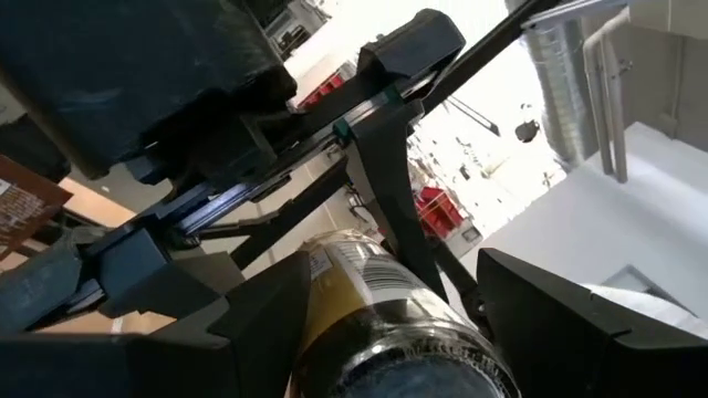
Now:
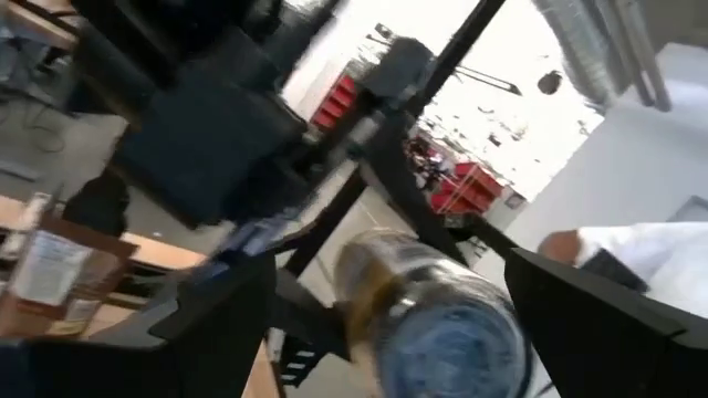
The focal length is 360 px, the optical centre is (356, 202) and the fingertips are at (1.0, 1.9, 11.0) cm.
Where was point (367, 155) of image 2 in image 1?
[358, 141]
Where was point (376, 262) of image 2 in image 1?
[343, 277]
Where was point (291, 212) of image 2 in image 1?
[252, 190]
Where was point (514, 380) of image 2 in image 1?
out of view
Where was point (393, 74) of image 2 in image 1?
[412, 48]
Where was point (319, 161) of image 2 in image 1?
[299, 139]
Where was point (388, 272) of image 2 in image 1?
[356, 298]
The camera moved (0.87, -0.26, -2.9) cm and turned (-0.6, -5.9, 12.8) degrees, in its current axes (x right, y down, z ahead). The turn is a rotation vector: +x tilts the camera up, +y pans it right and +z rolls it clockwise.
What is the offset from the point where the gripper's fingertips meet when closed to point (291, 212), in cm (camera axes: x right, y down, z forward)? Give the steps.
Same point in image 1: (252, 190)
Lens distortion: small, but the point shifts too little to triangulate reliably
Depth by eye ≈ 16.7 cm
Right of the camera = (x - centre x) * depth / focal length = (291 - 356) * 16.7 / 360 = -3.0 cm
Down from the camera = (y - centre y) * depth / focal length = (212 - 202) * 16.7 / 360 = 0.5 cm
Offset = (right, down, depth) - fingertips = (-3.0, 0.5, 16.7) - (1.0, 1.9, 11.0) = (-4.0, -1.4, 5.7) cm
If I closed now, would that point be between the fingertips? no
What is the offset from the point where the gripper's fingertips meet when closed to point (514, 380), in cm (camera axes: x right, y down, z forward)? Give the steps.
Same point in image 1: out of view, so can't triangulate
Depth by eye ≈ 11.6 cm
Right of the camera = (x - centre x) * depth / focal length = (514 - 356) * 11.6 / 360 = 5.1 cm
Down from the camera = (y - centre y) * depth / focal length = (380 - 202) * 11.6 / 360 = 5.7 cm
Offset = (right, down, depth) - fingertips = (5.1, 5.7, 11.6) - (1.0, 1.9, 11.0) = (4.1, 3.8, 0.6) cm
If I closed now, would that point be between the fingertips? no
